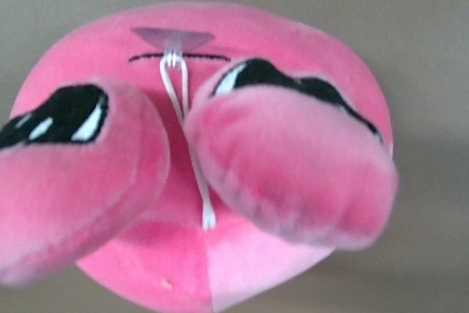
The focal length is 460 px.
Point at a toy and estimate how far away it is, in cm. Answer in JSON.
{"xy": [191, 200], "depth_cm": 14.2}
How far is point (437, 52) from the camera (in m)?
0.28
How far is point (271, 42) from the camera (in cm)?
16.0
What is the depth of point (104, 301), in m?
0.33
